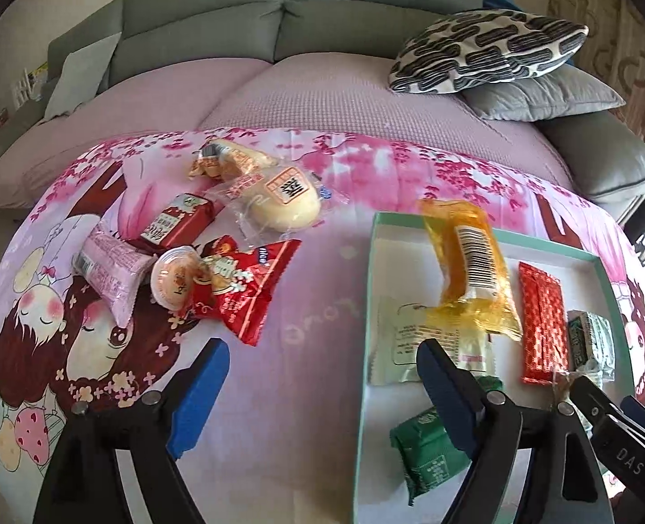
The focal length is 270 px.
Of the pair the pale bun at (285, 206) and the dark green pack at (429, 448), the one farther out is the pale bun.
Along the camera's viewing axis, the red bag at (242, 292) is 16.0 centimeters out.
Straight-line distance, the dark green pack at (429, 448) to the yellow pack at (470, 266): 10.8 centimeters.
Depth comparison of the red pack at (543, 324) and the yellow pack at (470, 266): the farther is the red pack.
